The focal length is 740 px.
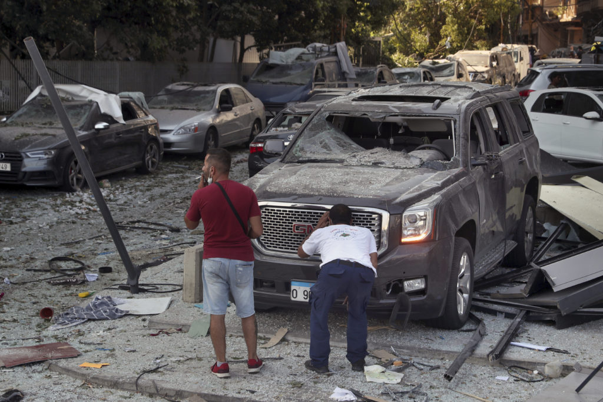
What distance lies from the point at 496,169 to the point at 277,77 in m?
14.6

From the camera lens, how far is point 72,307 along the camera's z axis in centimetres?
666

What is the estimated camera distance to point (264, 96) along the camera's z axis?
67.3ft

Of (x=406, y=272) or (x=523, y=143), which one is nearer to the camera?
(x=406, y=272)

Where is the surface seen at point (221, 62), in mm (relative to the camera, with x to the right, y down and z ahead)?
(-3213, -5572, 29969)

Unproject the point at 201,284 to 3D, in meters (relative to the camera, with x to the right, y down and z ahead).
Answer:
(-0.89, 0.74, 6.58)

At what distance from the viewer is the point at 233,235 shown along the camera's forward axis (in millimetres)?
5105

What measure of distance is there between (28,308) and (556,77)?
13935 mm

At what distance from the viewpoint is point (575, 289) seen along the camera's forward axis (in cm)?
619

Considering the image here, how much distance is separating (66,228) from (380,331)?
5.71 meters

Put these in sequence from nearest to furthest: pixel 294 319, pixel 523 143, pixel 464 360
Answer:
pixel 464 360 → pixel 294 319 → pixel 523 143

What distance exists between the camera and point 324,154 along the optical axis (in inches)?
276

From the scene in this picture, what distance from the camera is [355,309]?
202 inches

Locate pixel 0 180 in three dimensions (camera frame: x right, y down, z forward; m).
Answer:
(-4.79, -0.33, 11.84)

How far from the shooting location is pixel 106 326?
20.5 ft

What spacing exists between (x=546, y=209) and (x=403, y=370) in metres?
5.10

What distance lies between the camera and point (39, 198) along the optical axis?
11781 millimetres

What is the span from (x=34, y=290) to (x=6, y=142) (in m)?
5.41

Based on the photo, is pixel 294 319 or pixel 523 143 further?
pixel 523 143

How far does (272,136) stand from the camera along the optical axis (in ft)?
38.5

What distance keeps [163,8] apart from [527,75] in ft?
32.9

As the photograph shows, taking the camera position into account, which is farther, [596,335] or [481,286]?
[481,286]

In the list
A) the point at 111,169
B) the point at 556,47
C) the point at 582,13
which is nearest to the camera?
the point at 111,169
